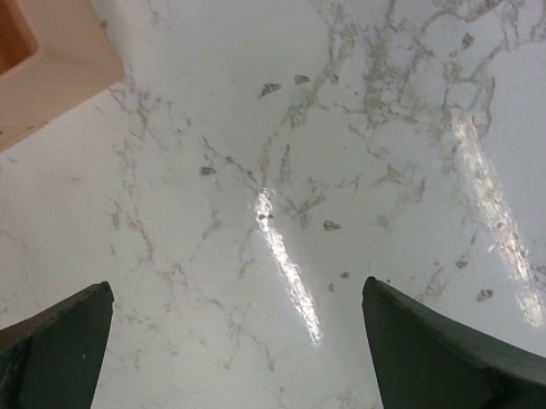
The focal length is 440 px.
The peach plastic basket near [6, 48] lies roughly 24 cm from the fingertips.
